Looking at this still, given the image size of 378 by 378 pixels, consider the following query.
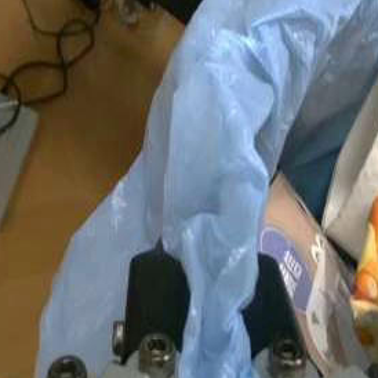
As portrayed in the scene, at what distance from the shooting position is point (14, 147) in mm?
1031

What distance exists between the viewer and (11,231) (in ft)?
3.215

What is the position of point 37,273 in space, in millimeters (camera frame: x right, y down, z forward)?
(-334, 140, 964)

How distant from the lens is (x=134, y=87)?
1.337 metres

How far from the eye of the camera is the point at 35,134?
111.5cm

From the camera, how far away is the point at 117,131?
1240 mm

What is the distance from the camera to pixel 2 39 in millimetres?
1200

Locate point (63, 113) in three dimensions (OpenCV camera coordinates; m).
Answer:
(-0.331, -0.148, 1.183)

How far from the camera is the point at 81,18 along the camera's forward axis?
4.485ft

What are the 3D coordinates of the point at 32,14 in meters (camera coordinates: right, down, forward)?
(-0.448, -0.372, 1.287)

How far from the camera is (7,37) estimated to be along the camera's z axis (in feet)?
3.977

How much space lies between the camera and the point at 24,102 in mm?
1141
